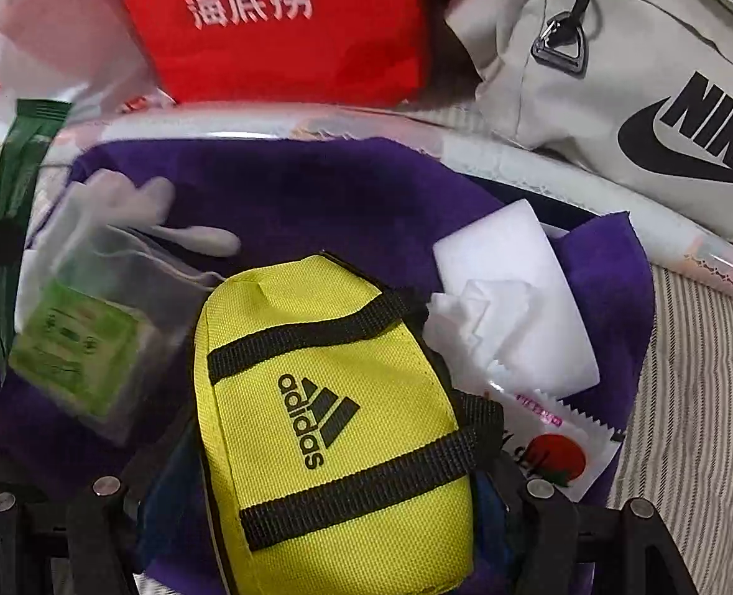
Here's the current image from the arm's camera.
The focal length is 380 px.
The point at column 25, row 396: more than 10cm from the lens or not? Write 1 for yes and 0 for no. 1
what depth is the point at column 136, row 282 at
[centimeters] 16.5
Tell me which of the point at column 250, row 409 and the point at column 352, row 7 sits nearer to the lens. point at column 250, row 409
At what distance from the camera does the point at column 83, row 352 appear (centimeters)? 13.5
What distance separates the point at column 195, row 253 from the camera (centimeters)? 18.9
